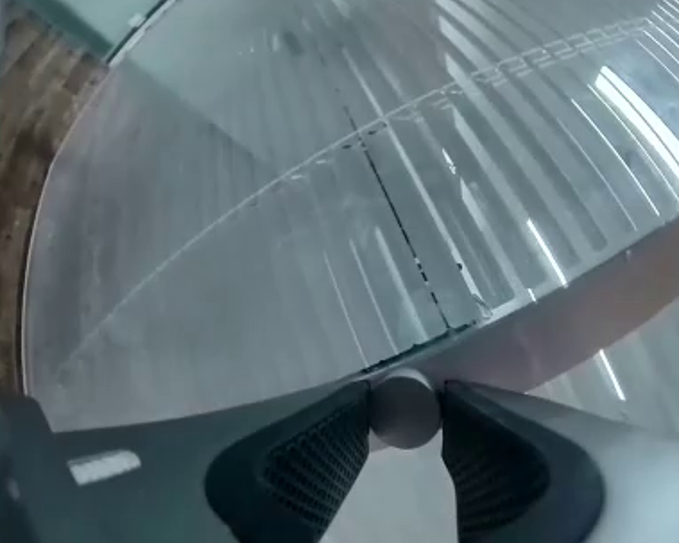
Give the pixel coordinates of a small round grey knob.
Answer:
[402, 402]

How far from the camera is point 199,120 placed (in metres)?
0.314

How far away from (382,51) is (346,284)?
21.4 centimetres

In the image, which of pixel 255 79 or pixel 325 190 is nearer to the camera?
pixel 325 190

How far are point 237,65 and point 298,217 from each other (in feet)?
0.908

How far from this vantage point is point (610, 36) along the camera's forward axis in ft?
0.339

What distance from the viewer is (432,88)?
17.3 cm

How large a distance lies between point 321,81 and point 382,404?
0.870 ft

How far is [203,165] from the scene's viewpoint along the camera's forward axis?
0.284 m

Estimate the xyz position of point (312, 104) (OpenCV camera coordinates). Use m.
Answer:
(-0.030, -0.149, 0.224)

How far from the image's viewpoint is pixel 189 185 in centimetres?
29.0

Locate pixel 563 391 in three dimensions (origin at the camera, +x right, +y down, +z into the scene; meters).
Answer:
(0.106, 0.063, 0.098)

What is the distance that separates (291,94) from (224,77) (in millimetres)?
154

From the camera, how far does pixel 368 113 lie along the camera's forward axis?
0.195 metres

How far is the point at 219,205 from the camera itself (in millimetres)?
255

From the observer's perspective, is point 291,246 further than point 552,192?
Yes

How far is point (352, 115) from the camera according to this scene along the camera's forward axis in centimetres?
20.1

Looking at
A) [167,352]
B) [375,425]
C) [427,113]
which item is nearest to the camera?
[375,425]
